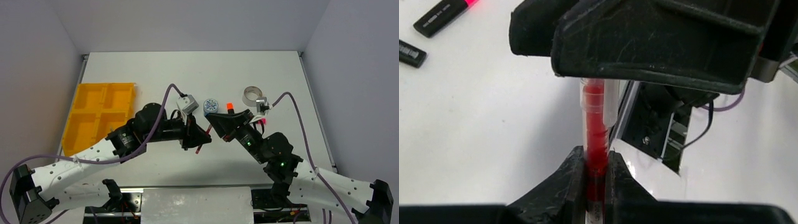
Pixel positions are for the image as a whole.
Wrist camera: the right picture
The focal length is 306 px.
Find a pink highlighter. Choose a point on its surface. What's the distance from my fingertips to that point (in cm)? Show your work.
Where the fingertips would meet: pixel (597, 156), depth: about 14.9 cm
Pink highlighter: pixel (446, 8), depth: about 40.0 cm
Forward = object depth - fingertip depth = 40.0 - 14.9 = 25.1 cm
Right of the fingertips: about -21.0 cm
Down from the fingertips: about -16.8 cm
Straight-line distance = sqrt(forward^2 + right^2 + down^2) = sqrt(25.1^2 + (-21.0)^2 + (-16.8)^2) = 36.8 cm
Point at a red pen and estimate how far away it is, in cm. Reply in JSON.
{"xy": [594, 119], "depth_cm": 11.2}
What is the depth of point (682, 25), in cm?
9.7
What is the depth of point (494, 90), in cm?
40.3
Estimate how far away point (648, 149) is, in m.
0.47
